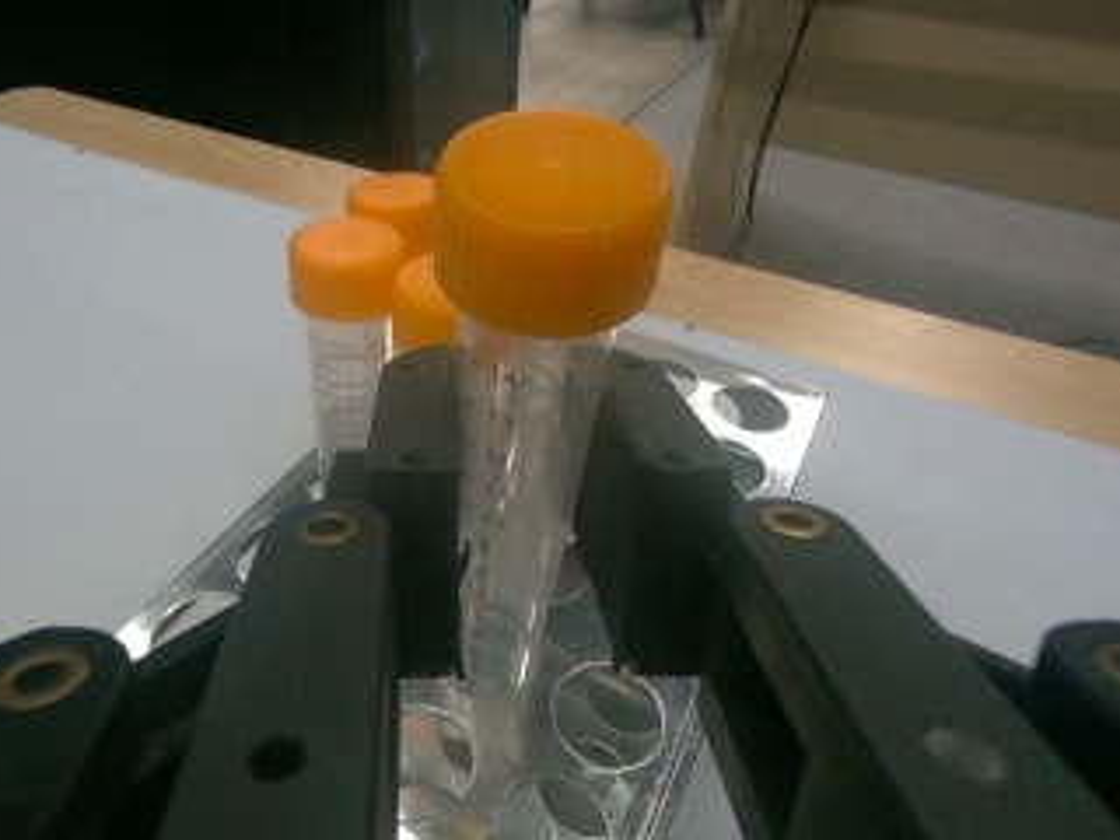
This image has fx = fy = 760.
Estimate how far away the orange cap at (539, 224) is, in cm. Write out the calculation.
Actual span ≈ 1.9 cm
Opposite edges: (439, 224), (666, 224)
Span in the image = 666 - 439 = 227 px
Depth = focal length · actual span / span in the image = 760 · 1.9 / 227 = 6.4 cm
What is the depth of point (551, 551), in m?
0.095
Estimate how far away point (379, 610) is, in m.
0.063
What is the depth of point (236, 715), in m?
0.052
